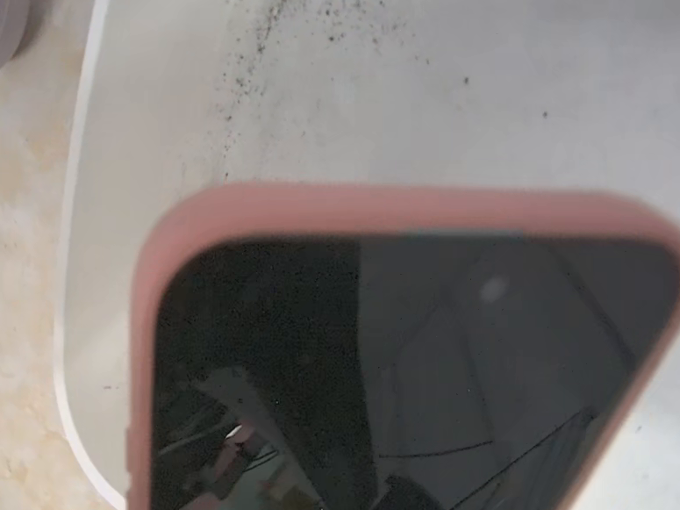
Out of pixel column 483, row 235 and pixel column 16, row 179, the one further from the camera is pixel column 16, row 179.
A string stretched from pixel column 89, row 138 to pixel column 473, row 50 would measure 161 millimeters.
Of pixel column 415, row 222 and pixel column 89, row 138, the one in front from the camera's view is pixel column 415, row 222.
